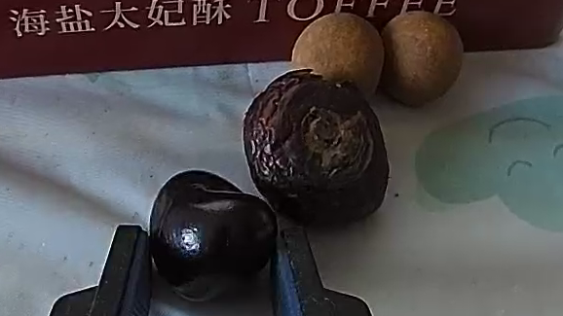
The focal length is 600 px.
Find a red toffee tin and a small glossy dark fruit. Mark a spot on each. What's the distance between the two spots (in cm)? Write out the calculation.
Red toffee tin: at (206, 5), depth ≈ 15.0 cm
Small glossy dark fruit: at (206, 233), depth ≈ 10.9 cm
Gap in the image plane ≈ 4.8 cm
Depth gap = 15.0 − 10.9 = 4.1 cm
Distance = √(gap in the image plane² + depth gap²) = √(4.8² + 4.1²) = 6.3 cm
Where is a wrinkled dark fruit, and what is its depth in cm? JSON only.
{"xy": [318, 151], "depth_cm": 12.4}
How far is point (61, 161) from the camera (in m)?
0.14
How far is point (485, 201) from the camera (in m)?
0.14
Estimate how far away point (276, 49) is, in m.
0.16
